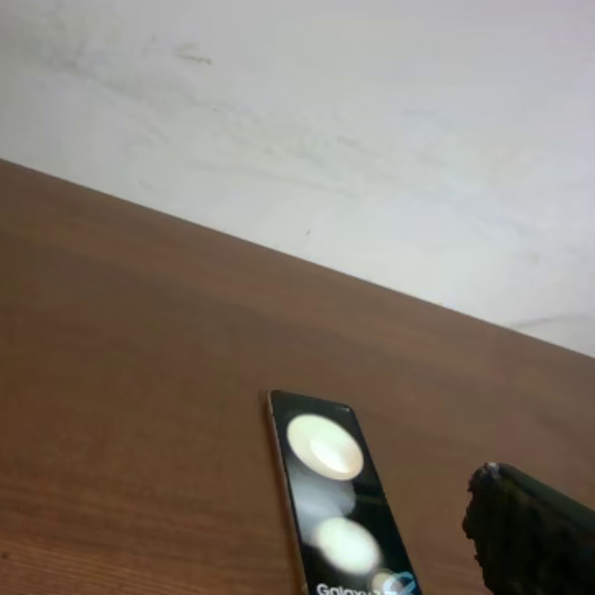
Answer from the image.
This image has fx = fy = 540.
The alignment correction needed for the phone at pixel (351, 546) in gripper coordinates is 6.9 centimeters right and 19.2 centimeters down.
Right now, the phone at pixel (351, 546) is 24.9 centimeters from the gripper tips.
